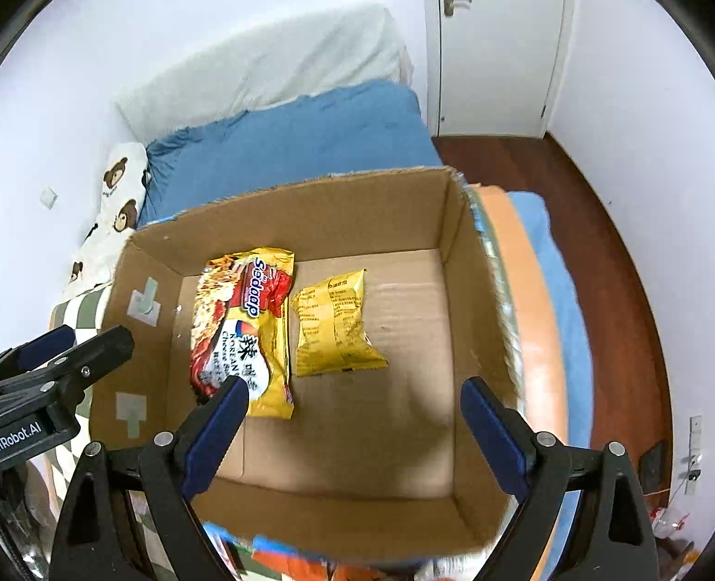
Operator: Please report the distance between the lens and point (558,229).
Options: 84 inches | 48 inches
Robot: 48 inches
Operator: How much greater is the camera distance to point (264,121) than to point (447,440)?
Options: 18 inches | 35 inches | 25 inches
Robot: 35 inches
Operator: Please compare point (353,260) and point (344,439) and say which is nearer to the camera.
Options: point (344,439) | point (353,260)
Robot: point (344,439)
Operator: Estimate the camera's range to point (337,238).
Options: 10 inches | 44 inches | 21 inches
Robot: 10 inches
